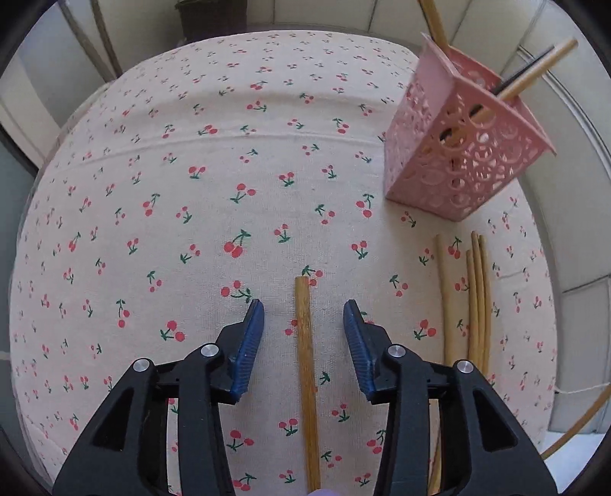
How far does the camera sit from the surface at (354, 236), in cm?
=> I'd say 14.5 cm.
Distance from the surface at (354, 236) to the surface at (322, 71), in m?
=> roughly 0.188 m
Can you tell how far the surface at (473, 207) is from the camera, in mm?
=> Its depth is about 133 mm.
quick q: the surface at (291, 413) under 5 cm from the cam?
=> No.
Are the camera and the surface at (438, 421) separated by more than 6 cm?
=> Yes.
